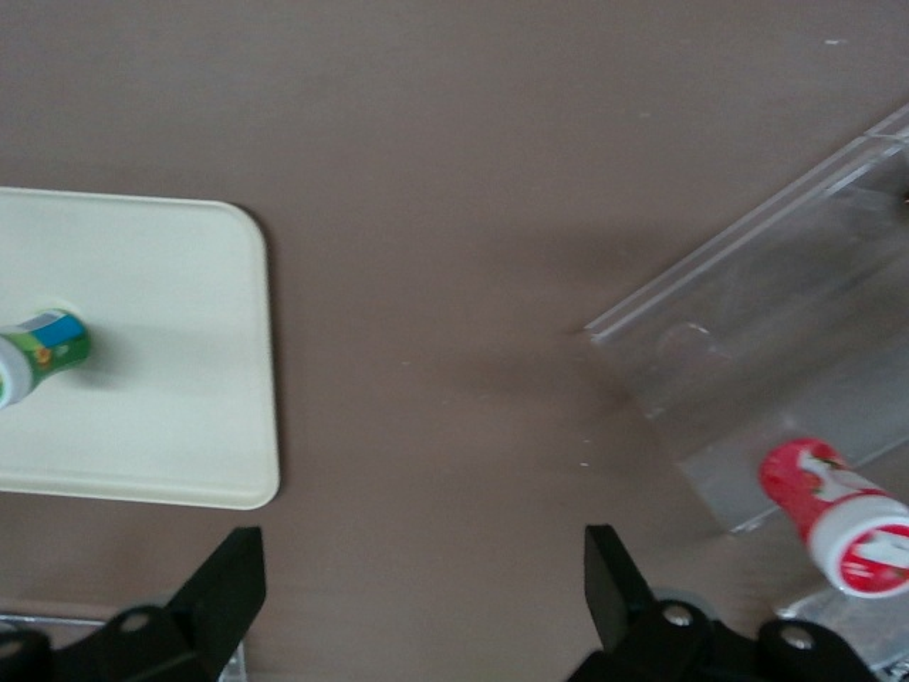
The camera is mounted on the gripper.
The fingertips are 0.279 m off the work surface.
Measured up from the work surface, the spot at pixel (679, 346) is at 0.000 m.
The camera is 0.407 m above the work surface.
